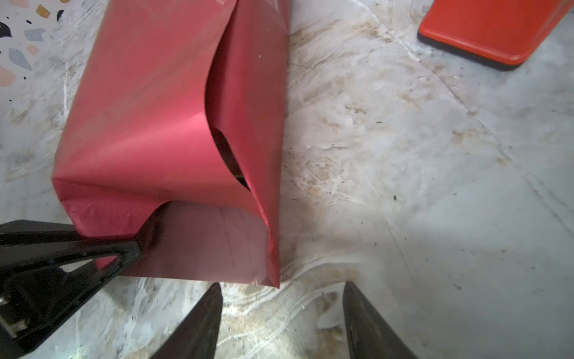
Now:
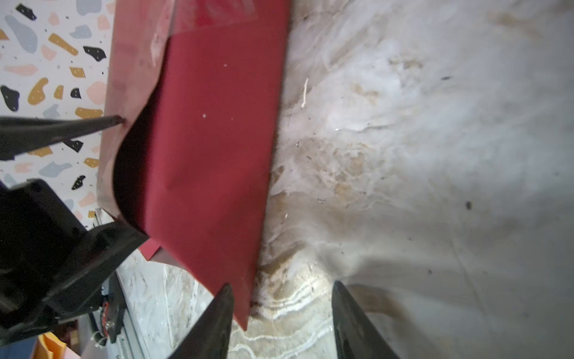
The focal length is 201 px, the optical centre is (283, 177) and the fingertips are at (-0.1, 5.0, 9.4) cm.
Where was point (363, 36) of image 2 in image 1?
[328, 87]
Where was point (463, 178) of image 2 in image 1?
[391, 181]
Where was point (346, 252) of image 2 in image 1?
[316, 239]
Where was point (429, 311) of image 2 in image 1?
[376, 271]
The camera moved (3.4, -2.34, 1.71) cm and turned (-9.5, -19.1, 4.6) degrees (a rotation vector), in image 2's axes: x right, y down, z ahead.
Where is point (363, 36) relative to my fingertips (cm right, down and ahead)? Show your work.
In image 1: (328, 87)
Lens distortion: small
With the camera's turn undone = (328, 87) rotated by (9.5, 19.1, -4.6) degrees = (406, 18)
Parallax in x = 406 - 363 = 43 px
Pixels from centre = 406 - 283 = 123 px
Depth = (focal length * move right - pixels from centre * move ahead) / parallax = (201 * 3.4 - 123 * 1.71) / 43 = (683.4 - 210.33) / 43 = 473.07 / 43 = 11.0 cm
Right of the camera ~ 4.4 cm
Down from the camera ~ -7.2 cm
Offset = (right, down, depth) - fingertips = (4.4, -7.2, 11.0) - (-0.1, 5.0, 9.4) = (4.5, -12.2, 1.6) cm
Between the fingers? no
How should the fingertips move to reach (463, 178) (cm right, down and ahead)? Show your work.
In image 1: (391, 181)
Lens distortion: small
With the camera's turn undone = (391, 181) rotated by (9.5, 19.1, -4.6) degrees = (503, 128)
Parallax in y = 128 - 178 = -50 px
Pixels from centre = 128 - 177 = -49 px
Depth = (focal length * move down - pixels from centre * move ahead) / parallax = (201 * (-2.34) - (-49) * 1.71) / (-50) = (-470.34 - (-83.79)) / (-50) = -386.55 / (-50) = 7.7 cm
Right of the camera = (x - centre x) * depth / focal length = (463 - 283) * 7.7 / 201 = 6.9 cm
Down from the camera = (y - centre y) * depth / focal length = (178 - 177) * 7.7 / 201 = 0.0 cm
Offset = (right, down, depth) - fingertips = (6.9, 0.0, 7.7) - (-0.1, 5.0, 9.4) = (7.0, -5.0, -1.7) cm
Between the fingers? no
